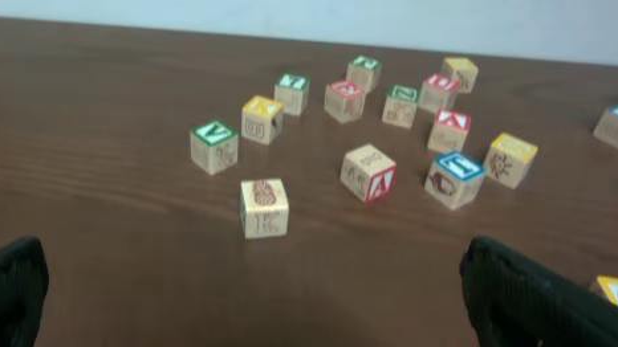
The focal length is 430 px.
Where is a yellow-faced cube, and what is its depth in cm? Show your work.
Location: (511, 154)
Edge pixels: (498, 180), (518, 139)
Apparent span = √((518 − 498)² + (180 − 139)²) = 46 px
Real span ≈ 3.9 cm
Distance = focal length × real span ÷ apparent span = 430 × 3.9 ÷ 46 = 36.5 cm
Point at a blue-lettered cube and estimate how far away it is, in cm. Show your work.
Location: (455, 175)
Edge pixels: (442, 203), (466, 155)
Apparent span = √((466 − 442)² + (203 − 155)²) = 54 px
Real span ≈ 4.3 cm
Distance = focal length × real span ÷ apparent span = 430 × 4.3 ÷ 54 = 34.2 cm
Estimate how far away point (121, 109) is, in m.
0.45
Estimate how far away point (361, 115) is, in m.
0.45
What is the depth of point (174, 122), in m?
0.43
